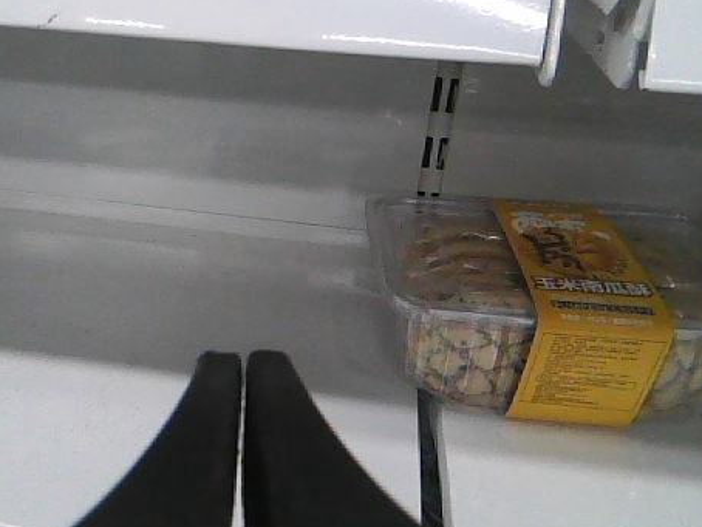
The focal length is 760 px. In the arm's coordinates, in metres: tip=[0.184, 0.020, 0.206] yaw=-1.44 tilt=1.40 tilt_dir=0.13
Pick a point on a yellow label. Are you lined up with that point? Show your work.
Yellow label: pixel (605, 329)
Going straight down, the gripper lands: below the picture
Error right in the picture ≈ 0.204 m
Error up in the picture ≈ 0.237 m
Picture right, in the arm's axes = (cos(yaw), sin(yaw)) = (cos(-1.44), sin(-1.44)) = (0.130, -0.991)
Picture up, in the arm's axes = (-sin(yaw), cos(yaw)) = (0.991, 0.130)
Move = error right · picture right + error up · picture up = 0.204 · (0.130, -0.991) + 0.237 · (0.991, 0.130) = (0.261, -0.171) m
Target = tip + move = (0.184, 0.020) + (0.261, -0.171) = (0.445, -0.151) m
Length of the move = √(0.261² + (-0.171)²) = 0.312 m
Lined up (within 0.02 m)? 0.312 ≥ 0.02, so no
